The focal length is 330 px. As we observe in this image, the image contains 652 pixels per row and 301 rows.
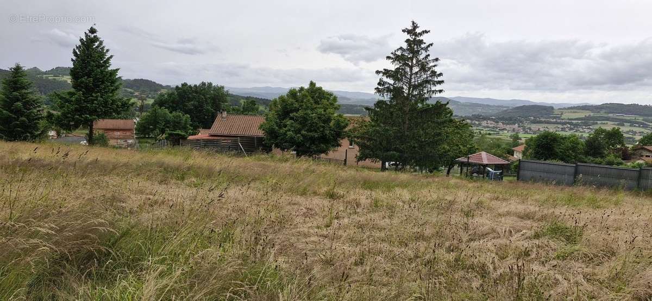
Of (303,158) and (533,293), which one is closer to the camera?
(533,293)

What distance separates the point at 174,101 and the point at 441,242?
78597 millimetres

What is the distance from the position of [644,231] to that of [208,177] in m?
8.00

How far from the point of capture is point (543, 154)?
5941 cm

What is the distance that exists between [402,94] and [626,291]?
2119 centimetres

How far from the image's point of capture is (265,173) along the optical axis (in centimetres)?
865

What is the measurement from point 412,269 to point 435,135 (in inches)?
829

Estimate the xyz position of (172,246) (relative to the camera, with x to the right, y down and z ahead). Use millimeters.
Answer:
(-1308, 822, 2811)

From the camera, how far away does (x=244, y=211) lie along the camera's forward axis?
4574 millimetres

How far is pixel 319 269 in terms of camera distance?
293cm

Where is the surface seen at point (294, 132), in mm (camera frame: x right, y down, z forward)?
(-2594, -1485, 26922)

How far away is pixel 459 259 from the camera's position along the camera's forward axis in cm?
351

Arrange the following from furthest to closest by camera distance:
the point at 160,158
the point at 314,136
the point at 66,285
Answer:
the point at 314,136 > the point at 160,158 > the point at 66,285

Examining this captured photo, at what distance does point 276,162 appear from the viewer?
12.0 m

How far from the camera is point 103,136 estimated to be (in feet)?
115

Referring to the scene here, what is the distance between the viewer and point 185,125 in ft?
213

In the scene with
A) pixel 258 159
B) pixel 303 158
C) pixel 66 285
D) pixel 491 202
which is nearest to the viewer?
pixel 66 285

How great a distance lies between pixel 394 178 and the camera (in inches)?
405

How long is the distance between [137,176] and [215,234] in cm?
443

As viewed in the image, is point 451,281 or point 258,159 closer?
point 451,281

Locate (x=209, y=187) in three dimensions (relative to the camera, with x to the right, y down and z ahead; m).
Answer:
(-2.15, 0.69, 6.10)

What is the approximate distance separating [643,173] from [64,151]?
81.8 ft

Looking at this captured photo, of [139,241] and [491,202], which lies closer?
[139,241]
